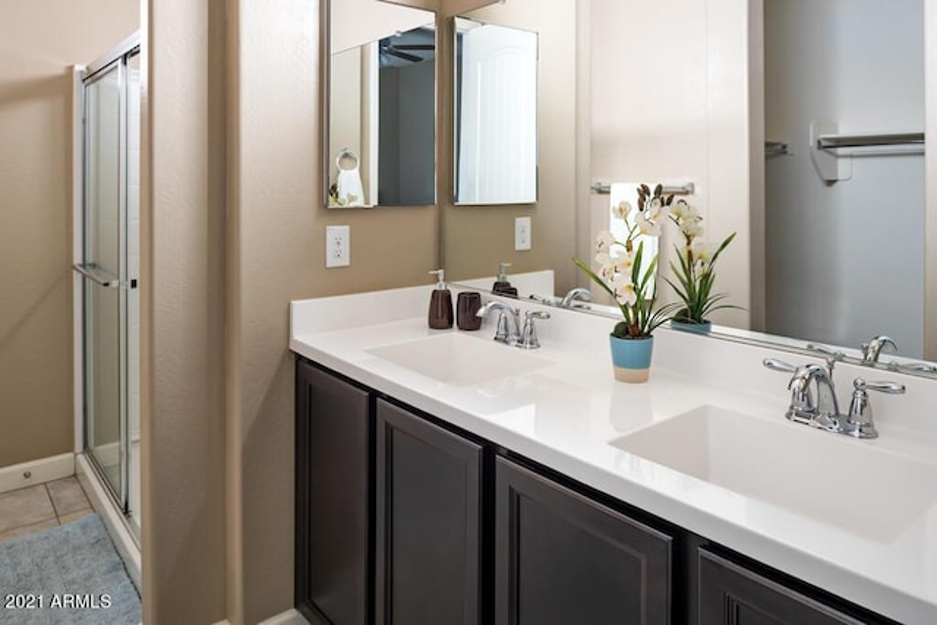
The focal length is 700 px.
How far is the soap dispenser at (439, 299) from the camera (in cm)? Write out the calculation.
Endpoints: (441, 268), (440, 330)
Physical size ≈ 17.8 cm
Size in pixels = √((441 - 440)² + (330 - 268)²) = 62 px
Distance from the camera = focal length × physical size / size in pixels = 700 × 17.8 / 62 = 201.0 cm
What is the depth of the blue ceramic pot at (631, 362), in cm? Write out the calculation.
Endpoints: (631, 338), (631, 383)
Physical size ≈ 9.5 cm
Size in pixels = 383 - 338 = 45 px
Distance from the camera = focal length × physical size / size in pixels = 700 × 9.5 / 45 = 147.8 cm
